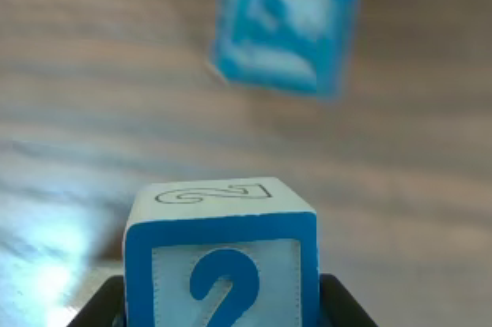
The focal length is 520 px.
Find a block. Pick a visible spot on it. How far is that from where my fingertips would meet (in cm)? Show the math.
Where the fingertips would meet: pixel (213, 303), depth ≈ 9.5 cm
Block: pixel (220, 234), depth ≈ 7.7 cm
Ahead = object depth − fingertip depth = 7.7 − 9.5 = -1.8 cm
Right of the fingertips ≈ 0.1 cm
Down from the fingertips ≈ -1.7 cm
Distance = √(ahead² + right² + down²) = √((-1.8)² + 0.1² + (-1.7)²) = 2.5 cm
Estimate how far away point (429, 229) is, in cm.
16.3
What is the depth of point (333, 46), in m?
0.12
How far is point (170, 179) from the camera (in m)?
0.16
